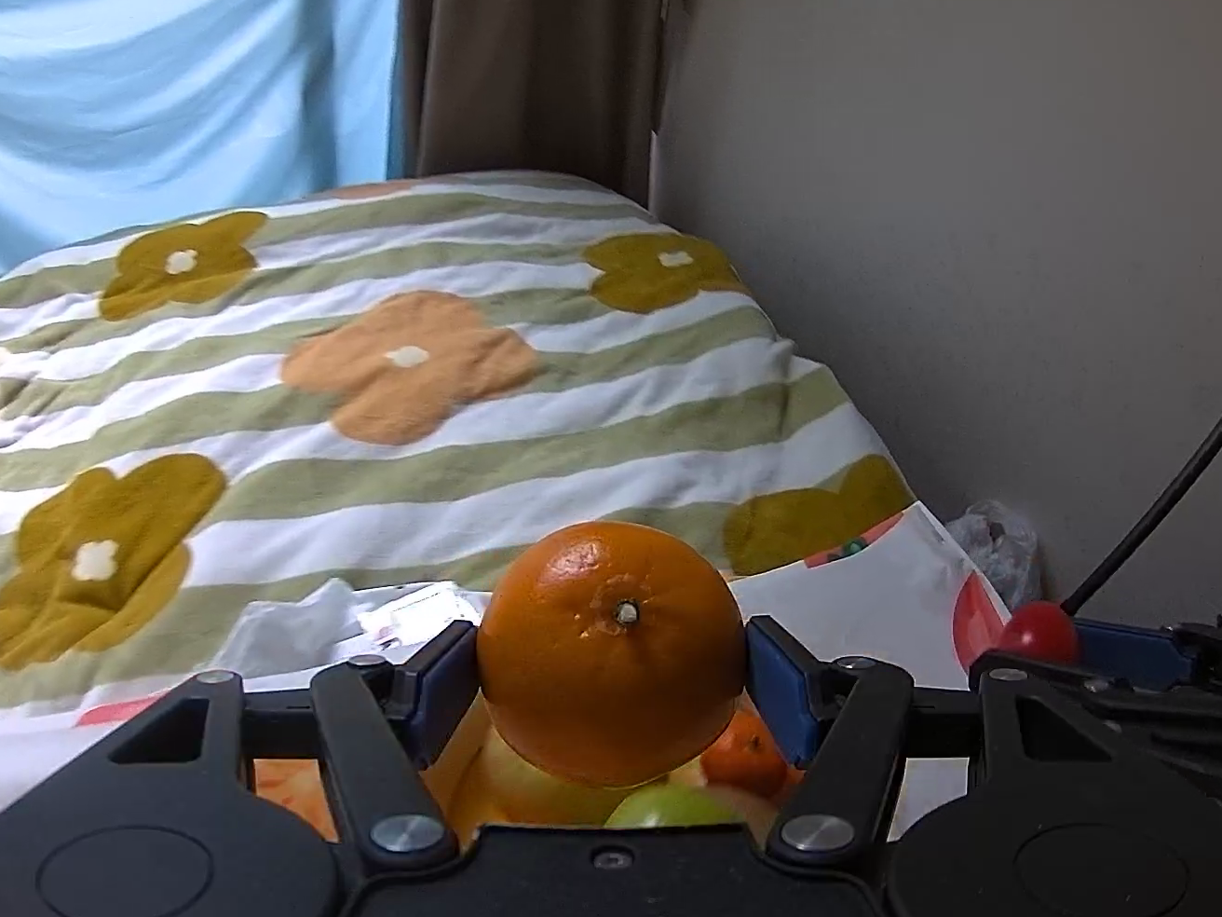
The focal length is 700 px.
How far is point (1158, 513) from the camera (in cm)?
45.0
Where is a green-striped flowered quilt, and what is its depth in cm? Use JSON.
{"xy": [146, 432], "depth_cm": 63.3}
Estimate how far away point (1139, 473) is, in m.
0.61
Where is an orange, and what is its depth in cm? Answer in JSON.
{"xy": [612, 638], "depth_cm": 12.6}
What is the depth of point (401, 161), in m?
1.29
